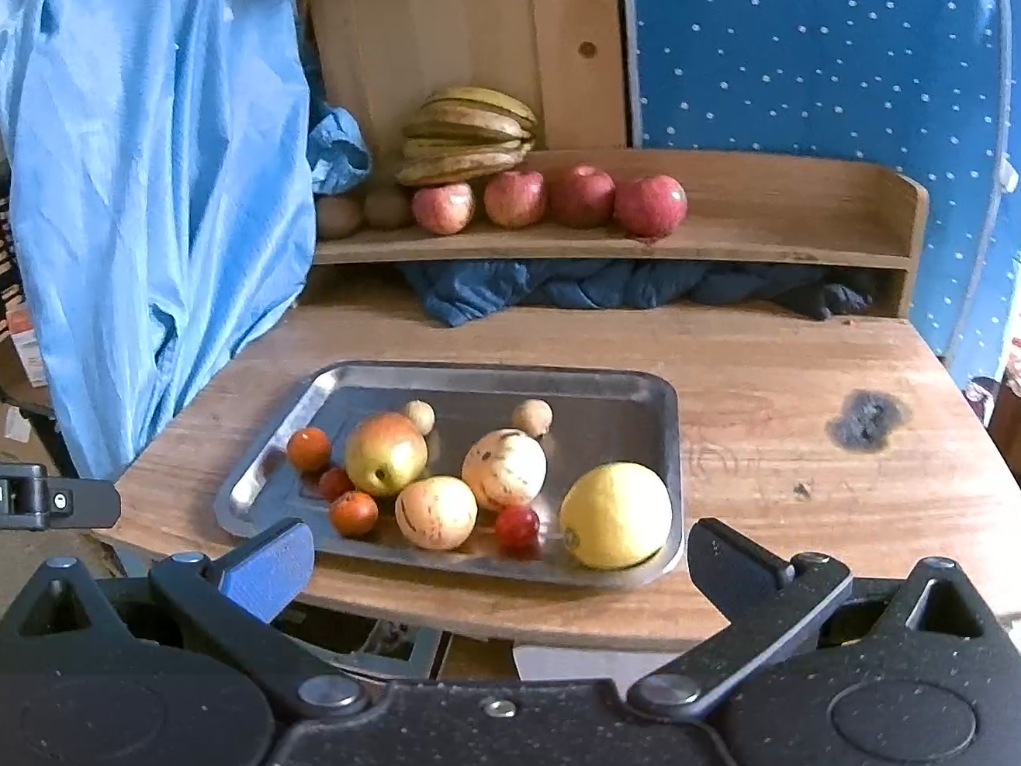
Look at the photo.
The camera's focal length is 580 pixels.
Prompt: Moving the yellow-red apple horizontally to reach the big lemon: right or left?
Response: Right.

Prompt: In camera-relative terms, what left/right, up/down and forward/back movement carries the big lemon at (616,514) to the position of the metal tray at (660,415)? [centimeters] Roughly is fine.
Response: Right 6 centimeters, up 4 centimeters, forward 13 centimeters.

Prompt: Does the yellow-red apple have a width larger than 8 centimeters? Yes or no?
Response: No.

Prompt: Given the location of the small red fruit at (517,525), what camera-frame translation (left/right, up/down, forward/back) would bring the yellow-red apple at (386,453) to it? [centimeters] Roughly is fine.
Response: Right 8 centimeters, down 4 centimeters, back 2 centimeters.

